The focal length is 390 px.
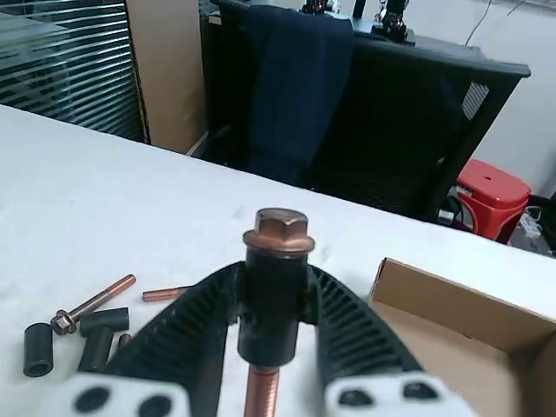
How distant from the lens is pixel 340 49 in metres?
0.607

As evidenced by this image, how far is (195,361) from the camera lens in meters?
0.083

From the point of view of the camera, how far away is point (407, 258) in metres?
0.412

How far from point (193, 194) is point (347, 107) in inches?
14.01

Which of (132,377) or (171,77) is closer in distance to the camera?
(132,377)

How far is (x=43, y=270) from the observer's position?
331 millimetres

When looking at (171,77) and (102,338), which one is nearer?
(102,338)

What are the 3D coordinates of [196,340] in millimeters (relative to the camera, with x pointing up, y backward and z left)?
(-32, -91, 18)

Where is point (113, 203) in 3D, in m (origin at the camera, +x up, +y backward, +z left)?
(-0.001, -0.413, 0.168)

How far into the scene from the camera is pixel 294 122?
64.3 cm

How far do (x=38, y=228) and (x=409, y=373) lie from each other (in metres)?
0.382

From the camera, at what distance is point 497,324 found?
32.2 cm

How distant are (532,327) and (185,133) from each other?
1.016 m

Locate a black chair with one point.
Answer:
(408, 114)

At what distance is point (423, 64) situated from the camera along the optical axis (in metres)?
0.607

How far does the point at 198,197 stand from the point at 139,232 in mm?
81

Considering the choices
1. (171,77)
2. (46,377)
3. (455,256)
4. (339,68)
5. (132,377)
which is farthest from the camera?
(171,77)

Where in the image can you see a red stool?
(491, 195)

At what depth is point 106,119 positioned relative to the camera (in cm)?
92.8
